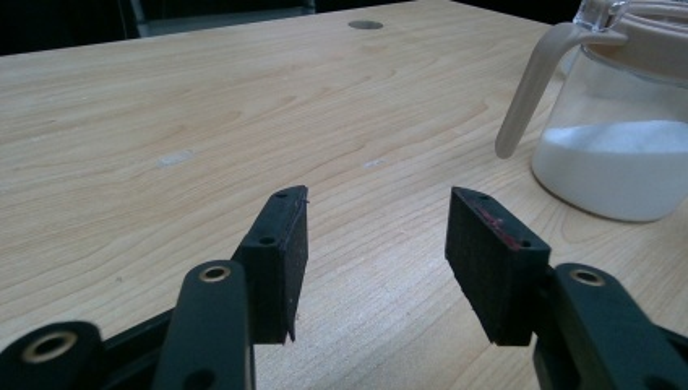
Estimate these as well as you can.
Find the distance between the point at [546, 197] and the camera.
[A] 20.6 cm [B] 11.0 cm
[A]
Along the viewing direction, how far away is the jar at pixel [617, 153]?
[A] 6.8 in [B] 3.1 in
[A]
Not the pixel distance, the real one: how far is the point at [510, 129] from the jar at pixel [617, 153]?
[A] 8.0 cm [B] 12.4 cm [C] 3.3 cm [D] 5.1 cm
[D]
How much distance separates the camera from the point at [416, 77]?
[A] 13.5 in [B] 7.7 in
[A]
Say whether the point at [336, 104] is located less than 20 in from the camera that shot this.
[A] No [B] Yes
[B]
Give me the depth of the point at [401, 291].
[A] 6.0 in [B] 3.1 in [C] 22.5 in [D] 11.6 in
[A]
